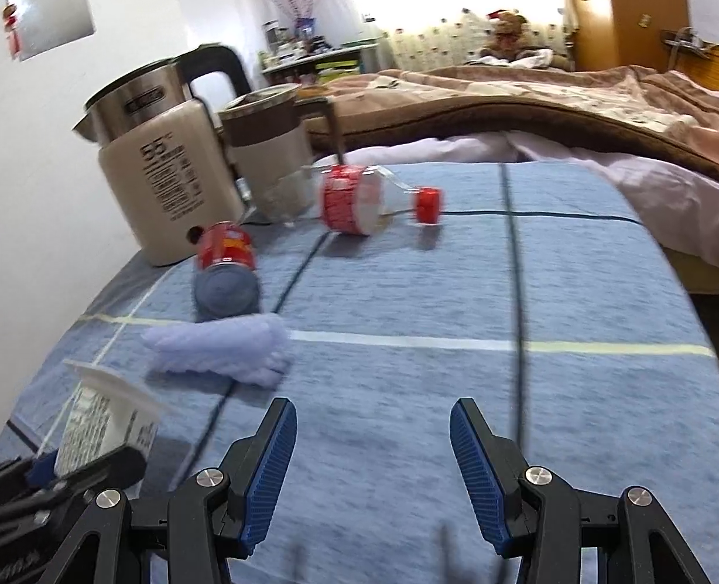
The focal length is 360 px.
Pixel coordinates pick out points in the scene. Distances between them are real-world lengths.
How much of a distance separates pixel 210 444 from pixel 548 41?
2760 millimetres

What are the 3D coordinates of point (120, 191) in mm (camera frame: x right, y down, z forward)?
(-253, -111, 312)

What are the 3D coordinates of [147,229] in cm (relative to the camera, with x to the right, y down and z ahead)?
(-22.9, -7.1, 34.0)

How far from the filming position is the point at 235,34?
5.707 ft

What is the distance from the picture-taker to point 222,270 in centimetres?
23.2

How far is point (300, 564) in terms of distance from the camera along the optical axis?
0.385 feet

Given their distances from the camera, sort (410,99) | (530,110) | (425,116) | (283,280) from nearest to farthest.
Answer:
(283,280)
(530,110)
(425,116)
(410,99)

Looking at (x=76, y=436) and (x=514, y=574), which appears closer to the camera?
(x=514, y=574)

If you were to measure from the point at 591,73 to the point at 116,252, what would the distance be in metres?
2.238

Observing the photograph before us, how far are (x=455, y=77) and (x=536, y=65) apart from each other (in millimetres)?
819

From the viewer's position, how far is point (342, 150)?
353 mm

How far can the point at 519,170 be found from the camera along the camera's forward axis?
0.353 m

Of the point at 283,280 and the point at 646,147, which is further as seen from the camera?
the point at 646,147

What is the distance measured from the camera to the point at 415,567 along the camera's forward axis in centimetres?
10.9

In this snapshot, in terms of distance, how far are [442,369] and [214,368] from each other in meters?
0.135

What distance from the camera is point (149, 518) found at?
2.38 inches

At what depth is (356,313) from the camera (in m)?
0.229

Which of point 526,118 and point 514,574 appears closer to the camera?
point 514,574

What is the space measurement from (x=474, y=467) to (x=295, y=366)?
138 mm

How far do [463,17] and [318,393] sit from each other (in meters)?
2.708

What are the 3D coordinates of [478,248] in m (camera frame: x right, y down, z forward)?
(0.088, -0.033, 0.257)

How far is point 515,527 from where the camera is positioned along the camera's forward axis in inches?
2.34

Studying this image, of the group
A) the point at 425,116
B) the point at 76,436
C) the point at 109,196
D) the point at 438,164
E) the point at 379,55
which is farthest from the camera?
the point at 379,55
